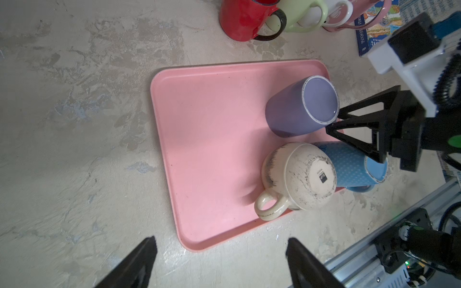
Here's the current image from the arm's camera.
### Edge to edge, how wide is the purple mug at [303, 108]?
around 7.9 centimeters

### Tell me the distance between the camera and the upended red mug at [244, 15].
around 26.5 centimeters

